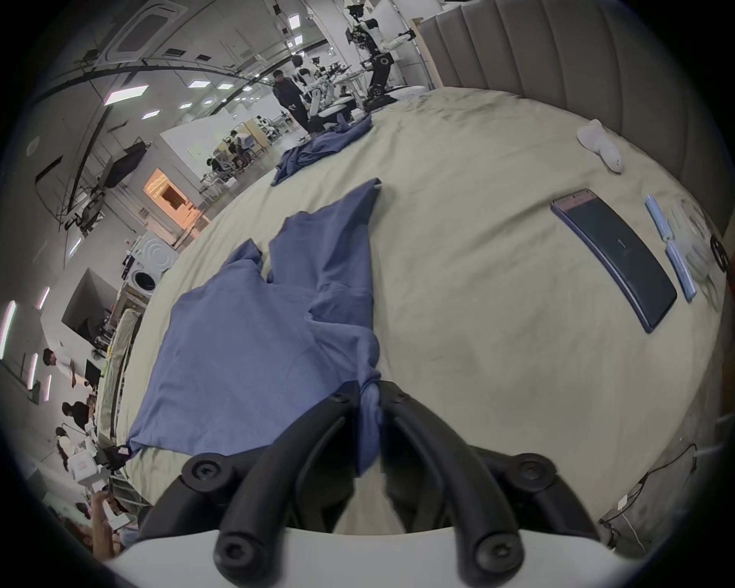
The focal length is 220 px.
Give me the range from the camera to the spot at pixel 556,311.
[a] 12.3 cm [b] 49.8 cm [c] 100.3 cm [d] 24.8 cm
[a]
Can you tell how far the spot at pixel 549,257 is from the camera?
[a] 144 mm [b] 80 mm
[a]
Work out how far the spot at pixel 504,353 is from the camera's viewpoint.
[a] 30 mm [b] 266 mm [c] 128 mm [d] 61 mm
[c]
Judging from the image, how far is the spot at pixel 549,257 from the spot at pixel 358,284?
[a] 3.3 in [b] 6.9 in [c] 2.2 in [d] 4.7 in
[b]
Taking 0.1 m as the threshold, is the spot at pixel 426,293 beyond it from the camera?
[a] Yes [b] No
[a]
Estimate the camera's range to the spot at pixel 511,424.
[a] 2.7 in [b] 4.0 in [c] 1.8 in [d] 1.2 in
[b]
